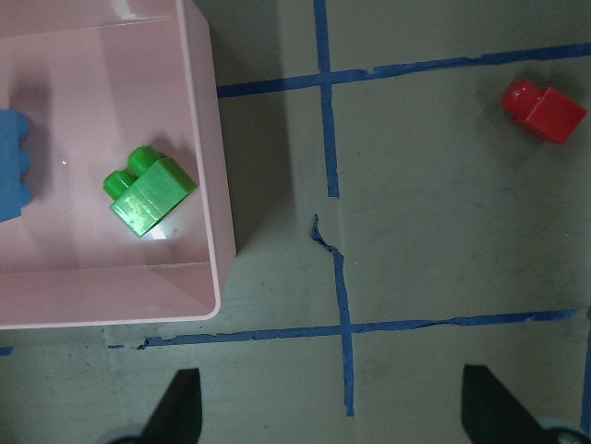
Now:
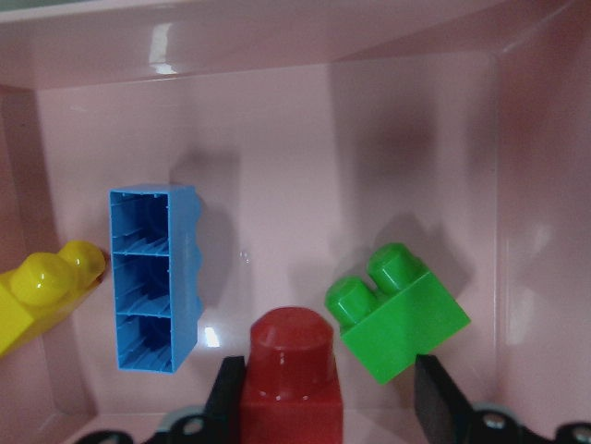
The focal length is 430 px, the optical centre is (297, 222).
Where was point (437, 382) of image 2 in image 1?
on the gripper
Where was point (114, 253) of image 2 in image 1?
out of view
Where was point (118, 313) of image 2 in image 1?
out of view
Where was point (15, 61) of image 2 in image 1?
out of view
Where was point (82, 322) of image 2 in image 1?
out of view
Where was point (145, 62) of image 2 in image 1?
out of view
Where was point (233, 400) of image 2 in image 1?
on the gripper
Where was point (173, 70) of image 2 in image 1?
out of view
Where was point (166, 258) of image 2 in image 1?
out of view
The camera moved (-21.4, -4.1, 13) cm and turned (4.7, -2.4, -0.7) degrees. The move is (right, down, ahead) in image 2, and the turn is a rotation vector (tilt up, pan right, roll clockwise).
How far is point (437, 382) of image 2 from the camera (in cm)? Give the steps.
Match in image 1: it moves with the camera, so can't triangulate
Depth: about 13.1 cm
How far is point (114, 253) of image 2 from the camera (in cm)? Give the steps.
Match in image 1: out of view, so can't triangulate
Depth: about 21.8 cm
